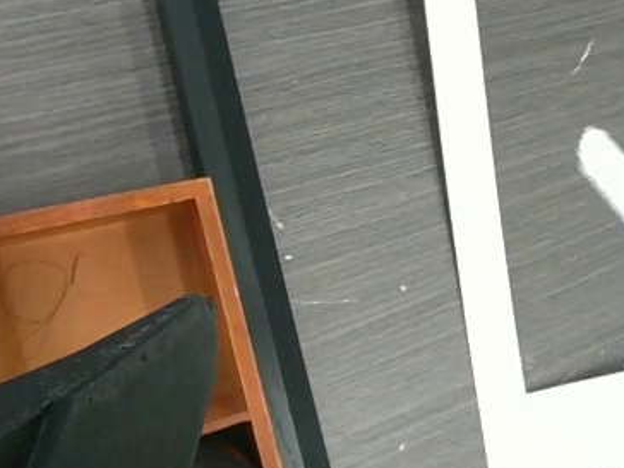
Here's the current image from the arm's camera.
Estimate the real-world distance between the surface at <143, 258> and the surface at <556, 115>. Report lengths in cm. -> I'd say 21.5 cm.
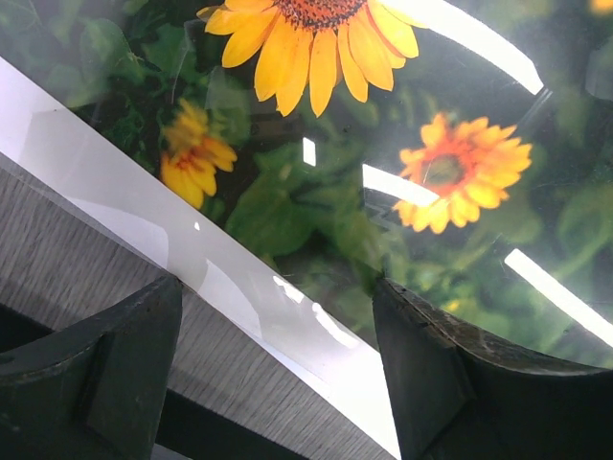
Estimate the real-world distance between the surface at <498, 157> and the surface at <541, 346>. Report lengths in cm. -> I'd say 8.6 cm.
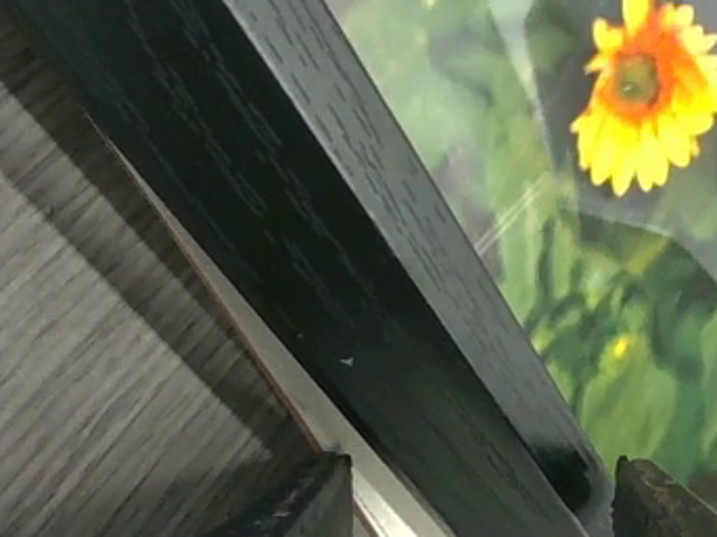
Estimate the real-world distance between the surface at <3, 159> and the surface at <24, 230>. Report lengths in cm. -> I'd say 0.9 cm.
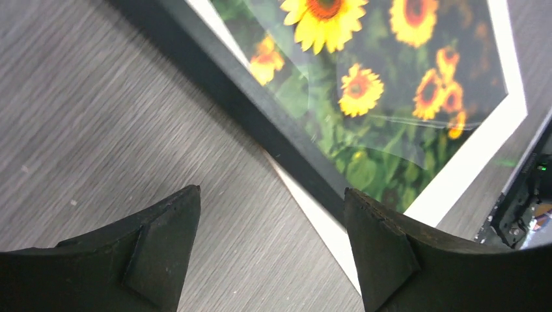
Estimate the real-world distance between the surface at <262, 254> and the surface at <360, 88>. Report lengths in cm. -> I'd say 15.0 cm.
